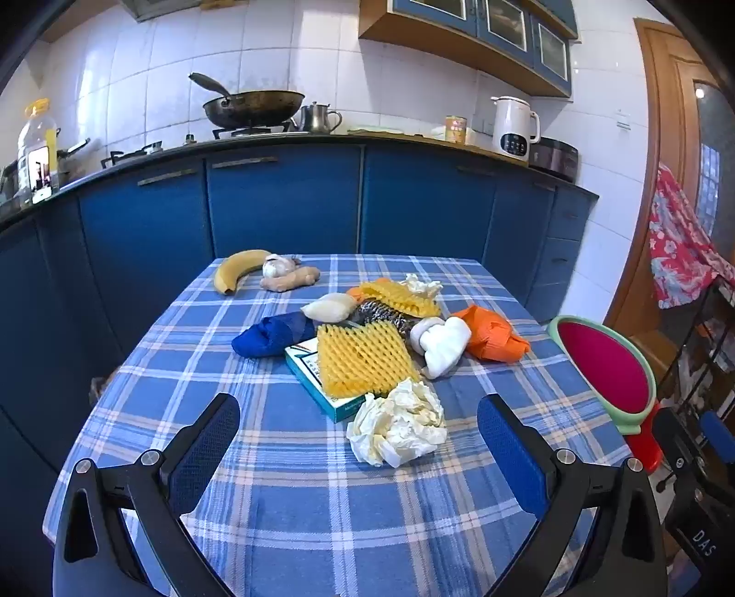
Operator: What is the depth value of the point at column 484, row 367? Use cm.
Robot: 28.4 centimeters
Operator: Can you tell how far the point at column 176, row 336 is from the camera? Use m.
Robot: 0.301 meters
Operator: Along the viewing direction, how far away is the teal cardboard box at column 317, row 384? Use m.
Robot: 0.231 meters
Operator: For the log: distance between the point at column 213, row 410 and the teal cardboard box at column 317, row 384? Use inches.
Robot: 5.8 inches
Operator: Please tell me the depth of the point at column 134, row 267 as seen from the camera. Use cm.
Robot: 54.8 centimeters
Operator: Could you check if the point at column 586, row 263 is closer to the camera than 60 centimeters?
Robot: no
